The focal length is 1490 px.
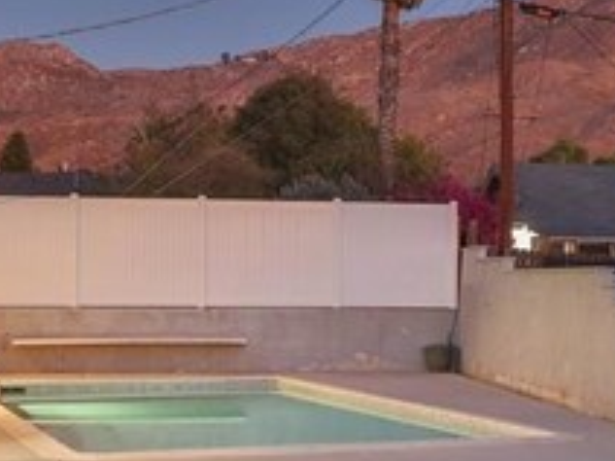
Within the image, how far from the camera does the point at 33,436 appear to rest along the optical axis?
13385mm

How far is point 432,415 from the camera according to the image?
15.8 m

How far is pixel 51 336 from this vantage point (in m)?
21.1

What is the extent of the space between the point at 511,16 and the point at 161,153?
28.2 meters

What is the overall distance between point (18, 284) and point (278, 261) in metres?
3.59

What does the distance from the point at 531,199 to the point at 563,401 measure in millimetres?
18702

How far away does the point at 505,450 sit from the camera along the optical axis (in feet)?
41.0

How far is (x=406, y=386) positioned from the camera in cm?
1918

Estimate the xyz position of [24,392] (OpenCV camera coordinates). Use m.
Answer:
(-3.51, 2.03, 19.07)

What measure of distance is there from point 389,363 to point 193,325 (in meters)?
2.92

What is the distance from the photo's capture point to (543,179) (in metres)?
37.0

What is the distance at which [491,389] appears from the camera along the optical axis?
62.4ft

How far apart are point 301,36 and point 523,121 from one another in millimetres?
45528

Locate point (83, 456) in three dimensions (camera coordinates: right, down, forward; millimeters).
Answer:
(-1751, 1782, 11923)

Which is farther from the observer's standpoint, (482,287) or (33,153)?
(33,153)

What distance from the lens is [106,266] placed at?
2125cm

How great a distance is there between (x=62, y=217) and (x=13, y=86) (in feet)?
149

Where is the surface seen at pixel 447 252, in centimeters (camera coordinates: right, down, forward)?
(207, 32, 2184)

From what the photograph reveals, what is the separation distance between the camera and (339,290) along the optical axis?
21769 mm

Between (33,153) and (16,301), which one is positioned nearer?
(16,301)
